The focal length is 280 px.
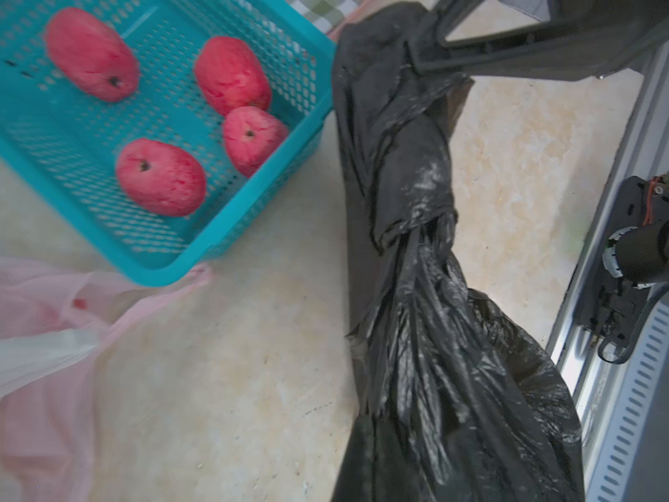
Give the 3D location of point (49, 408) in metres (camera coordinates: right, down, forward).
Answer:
(-0.275, 0.143, 0.296)

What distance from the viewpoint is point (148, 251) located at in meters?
0.27

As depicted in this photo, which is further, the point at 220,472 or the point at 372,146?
the point at 220,472

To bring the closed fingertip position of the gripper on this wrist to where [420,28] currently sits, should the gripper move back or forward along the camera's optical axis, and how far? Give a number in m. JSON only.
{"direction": "forward", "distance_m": 0.024}

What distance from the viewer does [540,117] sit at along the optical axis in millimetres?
353

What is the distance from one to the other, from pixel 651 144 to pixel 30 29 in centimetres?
73.7

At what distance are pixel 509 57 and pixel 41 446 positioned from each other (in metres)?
0.45

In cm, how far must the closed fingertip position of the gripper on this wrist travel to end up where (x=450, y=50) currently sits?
13.7

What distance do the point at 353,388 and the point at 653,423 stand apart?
351mm

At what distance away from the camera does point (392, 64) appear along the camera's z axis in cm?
12.5

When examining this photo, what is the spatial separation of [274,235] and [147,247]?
0.397 ft

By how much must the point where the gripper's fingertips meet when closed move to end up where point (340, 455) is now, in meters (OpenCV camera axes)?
(-0.003, 0.153, 0.203)

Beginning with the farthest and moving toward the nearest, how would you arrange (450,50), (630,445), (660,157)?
(660,157) > (630,445) > (450,50)

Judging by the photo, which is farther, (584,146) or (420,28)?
(584,146)

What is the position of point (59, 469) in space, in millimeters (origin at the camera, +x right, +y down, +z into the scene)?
(-256, 192, 282)

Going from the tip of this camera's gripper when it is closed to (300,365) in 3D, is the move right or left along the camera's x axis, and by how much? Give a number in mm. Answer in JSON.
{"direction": "left", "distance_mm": 46}

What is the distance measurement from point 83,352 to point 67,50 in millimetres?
275

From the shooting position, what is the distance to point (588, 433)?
285mm

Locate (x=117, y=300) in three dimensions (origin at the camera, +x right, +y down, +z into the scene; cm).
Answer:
(-23.0, 5.0, 32.4)

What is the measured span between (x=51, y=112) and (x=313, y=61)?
12.55 inches

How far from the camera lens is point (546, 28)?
93 millimetres

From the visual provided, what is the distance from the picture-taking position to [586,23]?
0.282 feet

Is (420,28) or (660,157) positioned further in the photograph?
(660,157)

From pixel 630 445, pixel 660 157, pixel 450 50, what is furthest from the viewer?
pixel 660 157

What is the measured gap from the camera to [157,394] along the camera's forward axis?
31.5 cm

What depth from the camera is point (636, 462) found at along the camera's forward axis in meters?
0.28

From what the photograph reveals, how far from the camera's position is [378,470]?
0.07 meters
